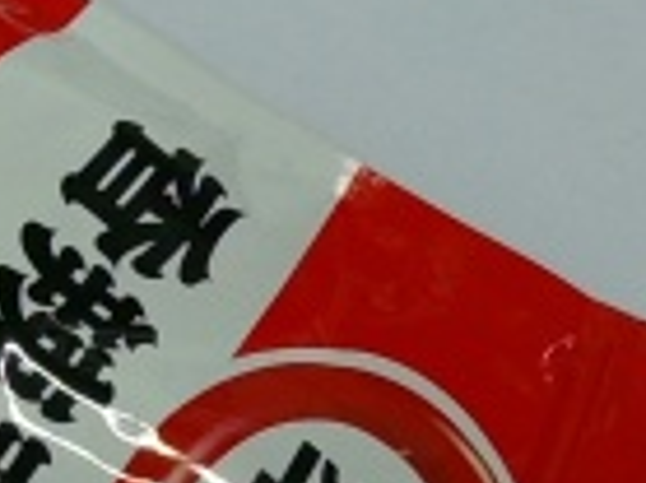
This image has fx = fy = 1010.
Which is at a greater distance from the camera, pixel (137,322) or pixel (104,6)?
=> pixel (104,6)
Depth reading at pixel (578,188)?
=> 0.205 metres
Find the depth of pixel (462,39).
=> 0.222 metres
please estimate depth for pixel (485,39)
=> 0.224 metres
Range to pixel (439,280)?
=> 0.178 metres
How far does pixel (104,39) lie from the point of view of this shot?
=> 0.185 metres
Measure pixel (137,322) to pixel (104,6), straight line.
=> 0.068 metres
